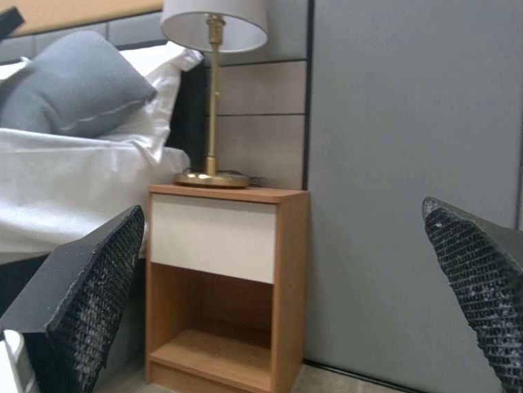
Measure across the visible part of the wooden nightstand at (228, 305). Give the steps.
True size ~ 46.7 cm
Opposite edges: (146, 302), (304, 308)
Apparent size = sqrt((304 - 146)**2 + (308 - 302)**2) = 158 px
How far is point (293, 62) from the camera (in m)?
1.07
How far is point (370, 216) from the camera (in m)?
0.99
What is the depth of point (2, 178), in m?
0.65
